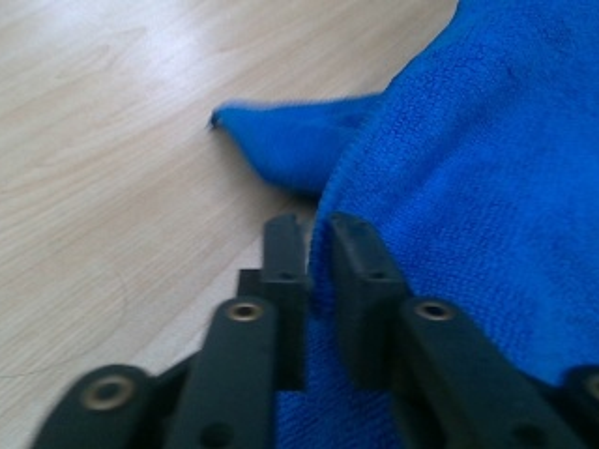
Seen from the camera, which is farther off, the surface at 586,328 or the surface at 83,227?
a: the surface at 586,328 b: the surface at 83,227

b

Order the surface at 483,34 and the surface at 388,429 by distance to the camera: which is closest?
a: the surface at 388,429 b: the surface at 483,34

a

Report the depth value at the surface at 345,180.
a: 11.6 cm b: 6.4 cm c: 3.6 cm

a

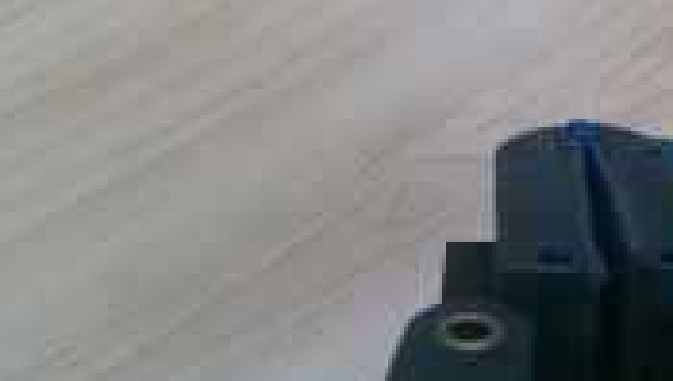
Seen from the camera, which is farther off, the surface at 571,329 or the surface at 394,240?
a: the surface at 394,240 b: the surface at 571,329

a

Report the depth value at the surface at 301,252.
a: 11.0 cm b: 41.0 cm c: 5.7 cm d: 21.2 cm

d

